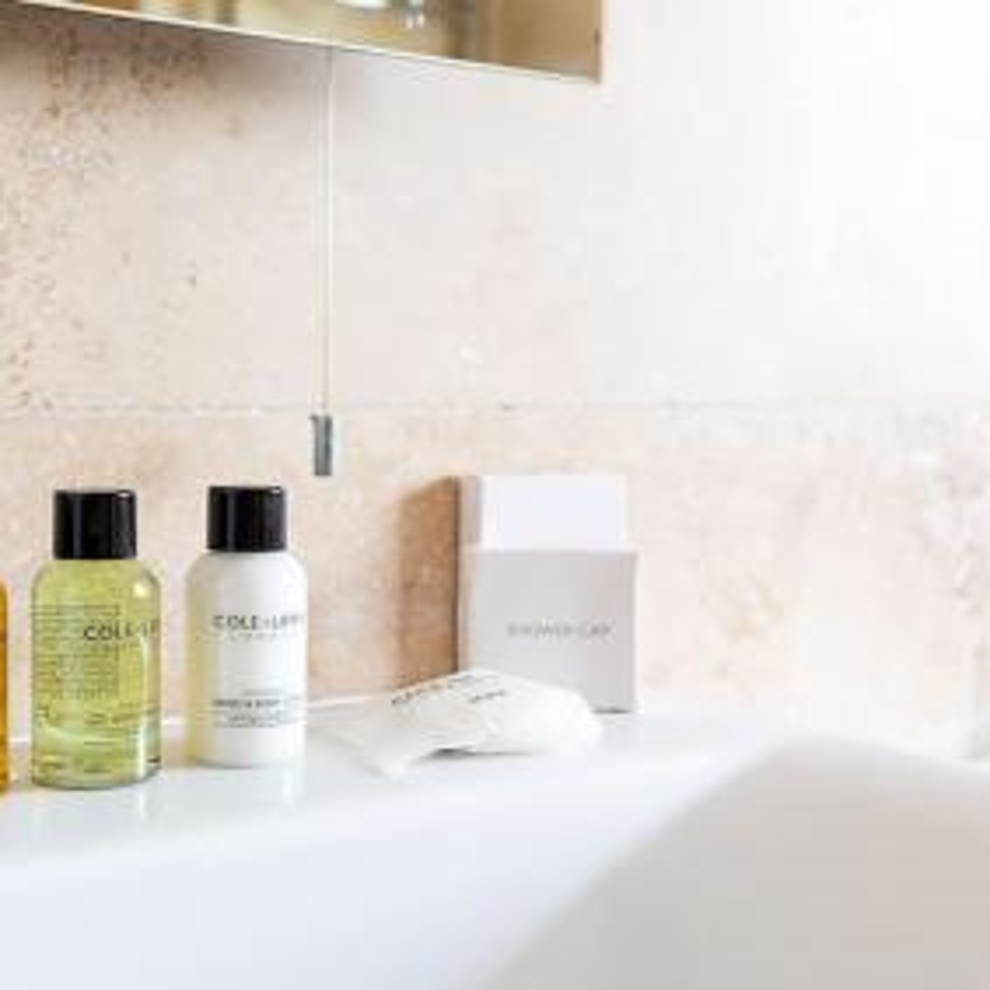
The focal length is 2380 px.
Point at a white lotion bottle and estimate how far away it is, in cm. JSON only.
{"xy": [246, 634], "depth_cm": 59.0}
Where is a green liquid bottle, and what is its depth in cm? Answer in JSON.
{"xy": [96, 648], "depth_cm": 57.4}
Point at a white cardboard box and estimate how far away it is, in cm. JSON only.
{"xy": [550, 582], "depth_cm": 68.1}
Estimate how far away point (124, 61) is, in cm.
63.4
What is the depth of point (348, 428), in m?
0.68
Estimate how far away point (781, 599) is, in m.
0.78
